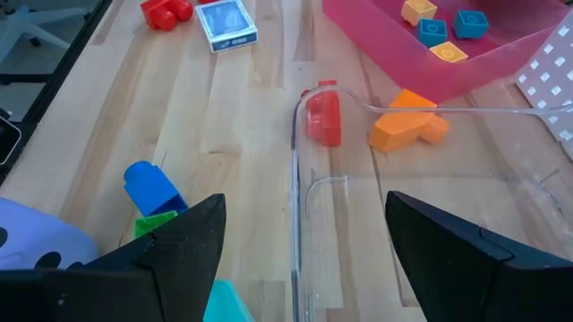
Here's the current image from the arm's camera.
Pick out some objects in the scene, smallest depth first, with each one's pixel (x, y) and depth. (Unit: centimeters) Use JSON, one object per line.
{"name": "purple plastic object", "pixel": [29, 238], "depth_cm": 17.5}
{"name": "blue toy block", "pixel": [149, 189], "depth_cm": 24.0}
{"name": "orange toy block", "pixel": [396, 131], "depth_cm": 27.3}
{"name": "clear plastic bin", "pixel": [501, 171], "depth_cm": 28.1}
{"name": "red toy block", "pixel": [323, 125], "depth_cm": 28.9}
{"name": "white polka dot object", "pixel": [546, 81], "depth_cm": 30.2}
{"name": "pink plastic bin", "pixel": [518, 28], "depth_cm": 36.0}
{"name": "blue toy block", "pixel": [431, 33], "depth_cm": 36.4}
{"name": "blue toy block", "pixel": [467, 24], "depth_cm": 37.4}
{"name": "blue card deck", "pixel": [226, 24], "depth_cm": 39.4}

